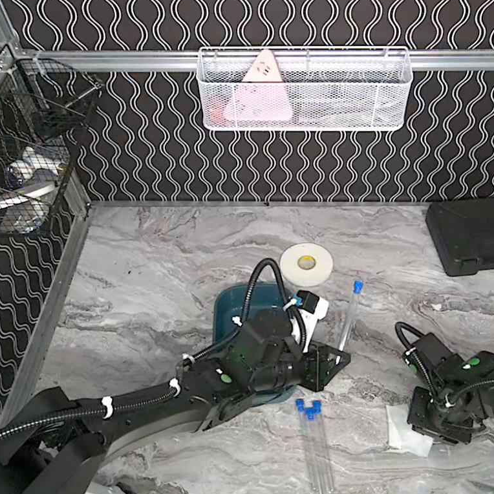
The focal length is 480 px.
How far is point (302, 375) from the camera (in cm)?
72.5
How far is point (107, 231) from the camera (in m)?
1.185
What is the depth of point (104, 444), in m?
0.461
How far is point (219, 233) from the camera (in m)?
1.177
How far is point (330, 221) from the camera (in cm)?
119.4
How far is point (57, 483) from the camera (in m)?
0.429
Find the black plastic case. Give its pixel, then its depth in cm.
(472, 235), 111.0 cm
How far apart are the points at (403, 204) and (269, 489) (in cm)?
76.8
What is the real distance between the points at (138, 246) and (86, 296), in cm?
16.5
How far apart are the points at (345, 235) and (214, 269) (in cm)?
32.8
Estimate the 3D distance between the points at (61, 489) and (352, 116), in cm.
75.3
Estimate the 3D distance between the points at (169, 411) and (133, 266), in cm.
62.9
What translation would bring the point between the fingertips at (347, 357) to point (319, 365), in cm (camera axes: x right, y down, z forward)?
-5.3, -0.7, -9.4
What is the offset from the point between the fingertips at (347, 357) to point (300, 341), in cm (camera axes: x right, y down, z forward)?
-8.2, -4.4, -10.2
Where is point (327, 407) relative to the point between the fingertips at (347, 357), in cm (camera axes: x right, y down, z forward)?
-2.5, 11.4, 9.7
